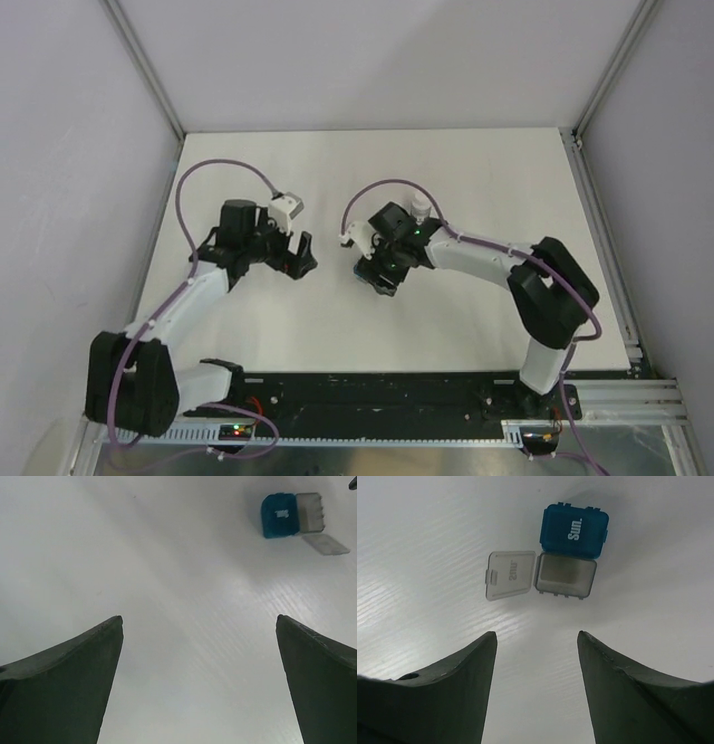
Is the containers at pixel (290, 515) to your left, gripper-wise? No
How much does the wrist need to advance for the fingertips to be even with the containers at pixel (290, 515), in centimetres? A rough figure will do. 13 centimetres
